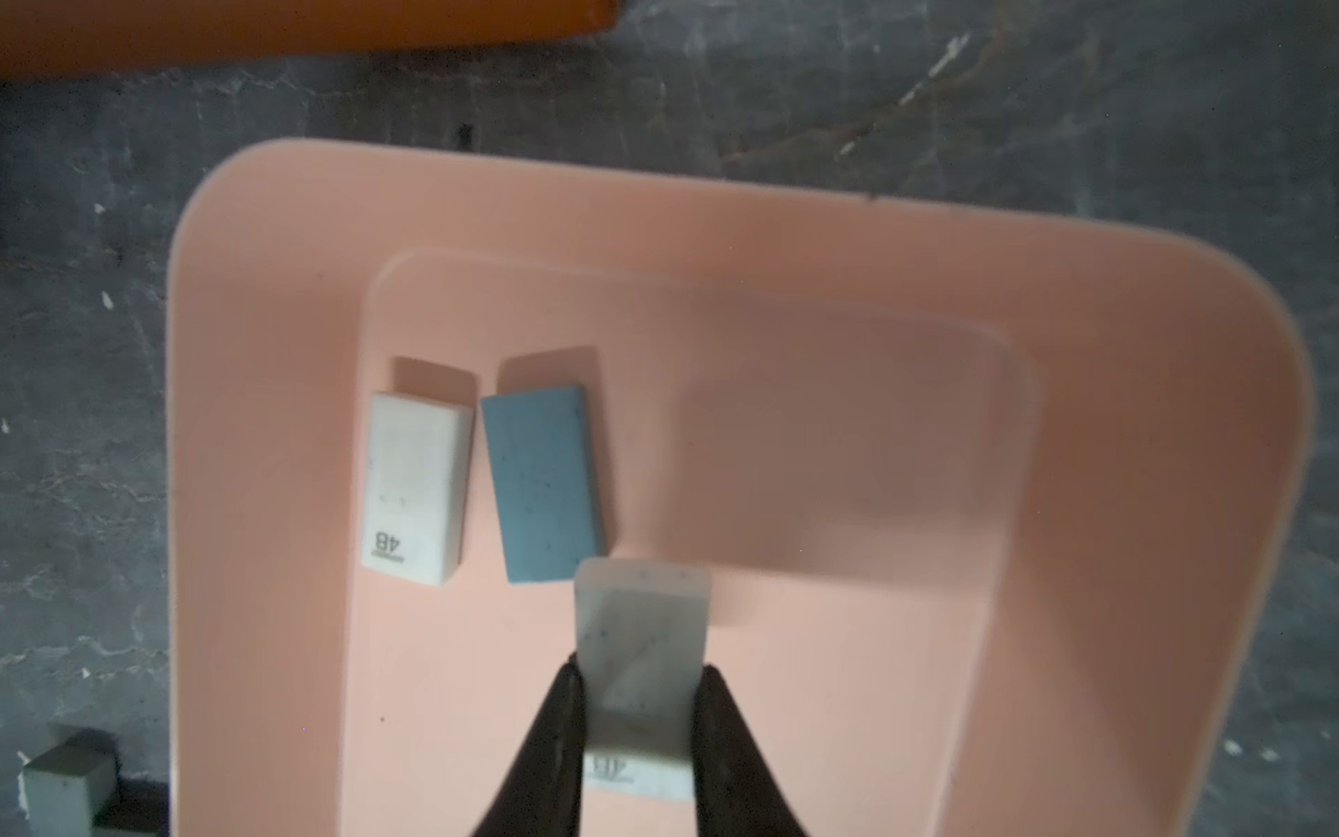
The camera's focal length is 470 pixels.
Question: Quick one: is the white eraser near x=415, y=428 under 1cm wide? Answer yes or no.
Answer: no

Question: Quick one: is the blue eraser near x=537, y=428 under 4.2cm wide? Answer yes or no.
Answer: yes

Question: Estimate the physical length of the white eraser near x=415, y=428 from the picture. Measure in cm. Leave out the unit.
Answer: 4.6

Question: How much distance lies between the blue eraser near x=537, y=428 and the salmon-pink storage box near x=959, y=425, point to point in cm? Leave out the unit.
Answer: 10.2

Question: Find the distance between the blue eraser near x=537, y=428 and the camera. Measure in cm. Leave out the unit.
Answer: 11.6

